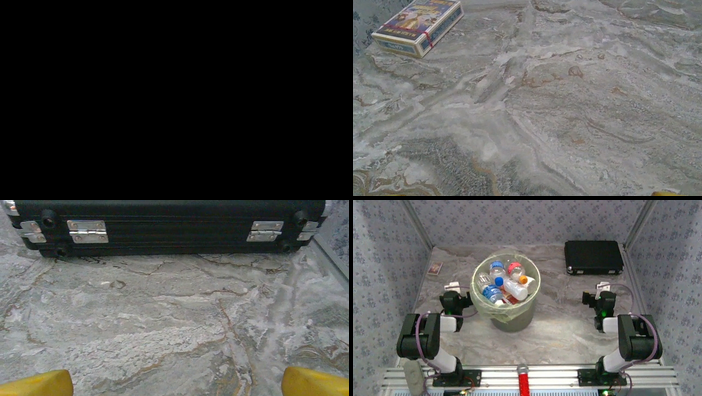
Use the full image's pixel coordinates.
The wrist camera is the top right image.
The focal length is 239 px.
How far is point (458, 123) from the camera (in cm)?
19.4
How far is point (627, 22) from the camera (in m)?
0.263
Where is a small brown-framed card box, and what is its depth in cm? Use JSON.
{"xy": [418, 24], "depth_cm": 25.9}
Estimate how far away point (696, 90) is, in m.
0.197
